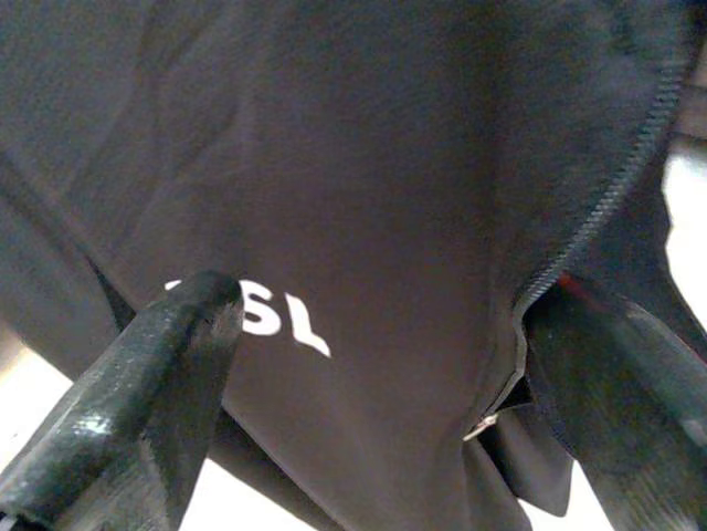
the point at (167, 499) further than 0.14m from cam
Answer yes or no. No
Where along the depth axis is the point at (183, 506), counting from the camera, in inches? 2.8in
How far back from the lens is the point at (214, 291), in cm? 8.5cm
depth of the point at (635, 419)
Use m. 0.064m
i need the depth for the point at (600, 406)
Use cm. 7.1cm
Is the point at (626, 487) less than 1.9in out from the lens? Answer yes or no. No
